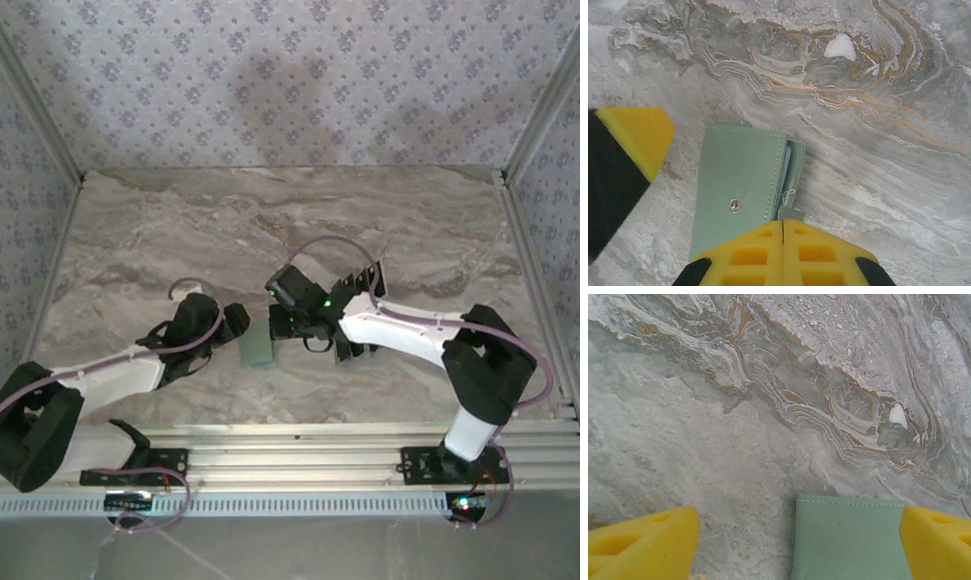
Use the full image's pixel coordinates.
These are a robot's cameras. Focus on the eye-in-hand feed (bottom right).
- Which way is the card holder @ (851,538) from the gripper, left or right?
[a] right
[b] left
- [a] right
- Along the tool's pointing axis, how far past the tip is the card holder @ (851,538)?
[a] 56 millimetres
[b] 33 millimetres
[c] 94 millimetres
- [b] 33 millimetres
